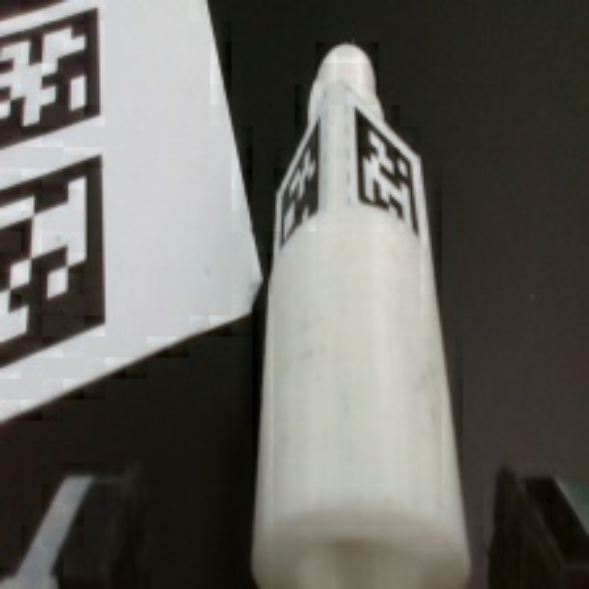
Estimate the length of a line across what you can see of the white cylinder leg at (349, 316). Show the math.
Real size ~ 3.7 cm
Edges: (266, 316), (437, 316)
Size in the image = 437 - 266 = 171 px
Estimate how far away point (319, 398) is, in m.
0.075
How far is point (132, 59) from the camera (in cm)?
18.4
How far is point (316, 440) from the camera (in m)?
0.072
